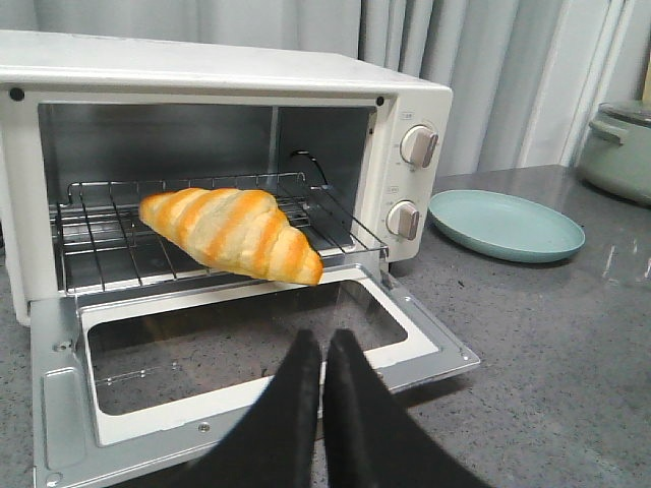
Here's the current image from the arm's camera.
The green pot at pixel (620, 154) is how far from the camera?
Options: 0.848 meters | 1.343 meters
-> 0.848 meters
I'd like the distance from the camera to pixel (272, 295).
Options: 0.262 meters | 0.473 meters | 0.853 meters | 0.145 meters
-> 0.473 meters
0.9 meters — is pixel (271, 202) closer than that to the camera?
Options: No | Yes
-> Yes
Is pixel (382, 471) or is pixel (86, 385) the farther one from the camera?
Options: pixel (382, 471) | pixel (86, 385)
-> pixel (86, 385)
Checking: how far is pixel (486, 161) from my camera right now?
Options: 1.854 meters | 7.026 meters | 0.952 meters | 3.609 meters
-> 0.952 meters
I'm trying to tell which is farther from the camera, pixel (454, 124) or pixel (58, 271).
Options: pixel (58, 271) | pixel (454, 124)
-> pixel (454, 124)
